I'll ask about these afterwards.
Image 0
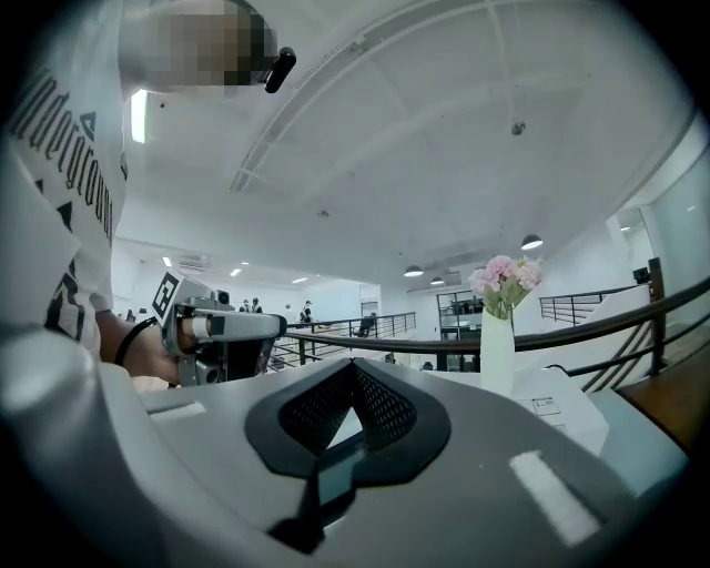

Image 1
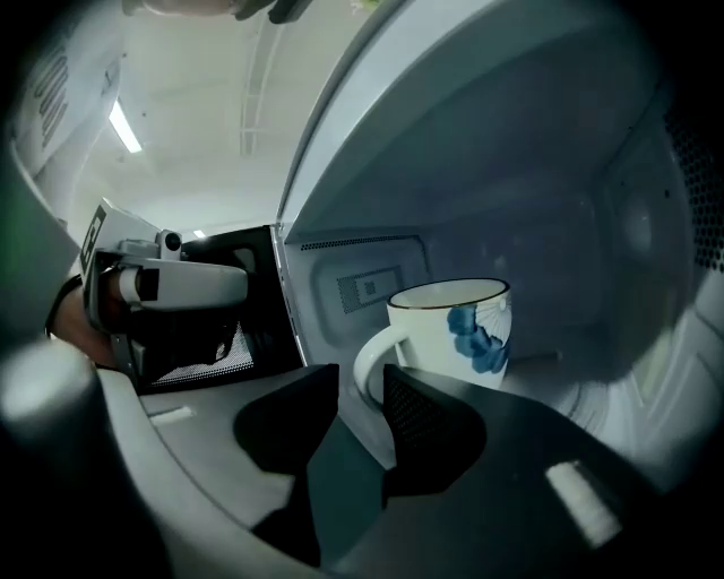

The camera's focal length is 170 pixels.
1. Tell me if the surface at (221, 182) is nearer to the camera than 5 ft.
No
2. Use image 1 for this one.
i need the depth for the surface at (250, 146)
Around 7.4 ft
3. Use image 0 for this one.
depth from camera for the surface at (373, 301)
Around 20.0 ft
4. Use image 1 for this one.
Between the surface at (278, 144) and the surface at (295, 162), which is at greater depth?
The surface at (278, 144)
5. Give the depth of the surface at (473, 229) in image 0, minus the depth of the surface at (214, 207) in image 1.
7.1 ft
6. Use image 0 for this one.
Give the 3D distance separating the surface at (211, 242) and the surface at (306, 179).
Around 6.6 ft
